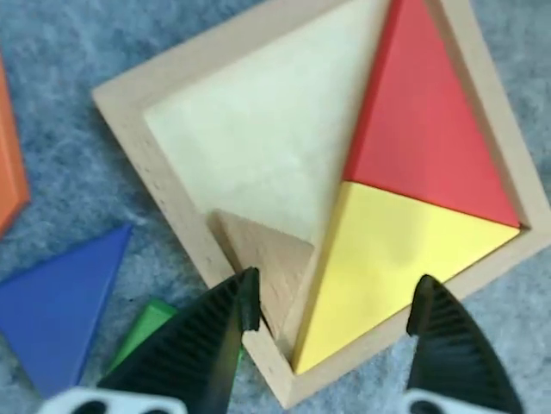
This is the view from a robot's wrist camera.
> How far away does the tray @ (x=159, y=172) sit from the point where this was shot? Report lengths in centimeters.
approximately 11.6 centimeters
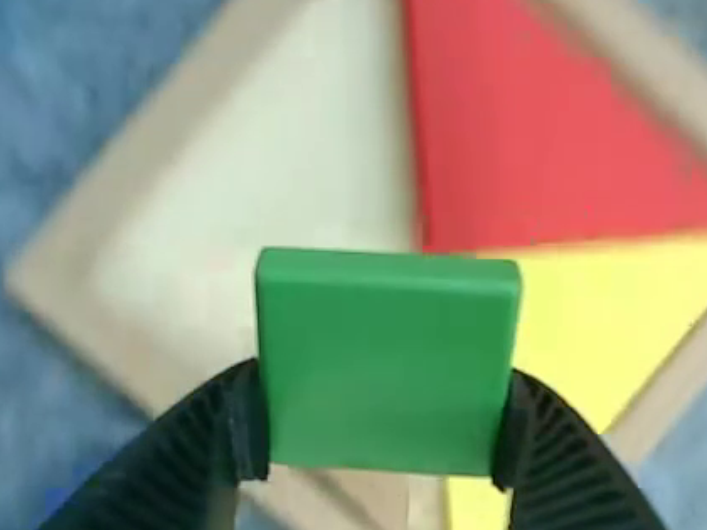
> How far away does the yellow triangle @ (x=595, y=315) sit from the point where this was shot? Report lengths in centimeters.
approximately 15.2 centimeters
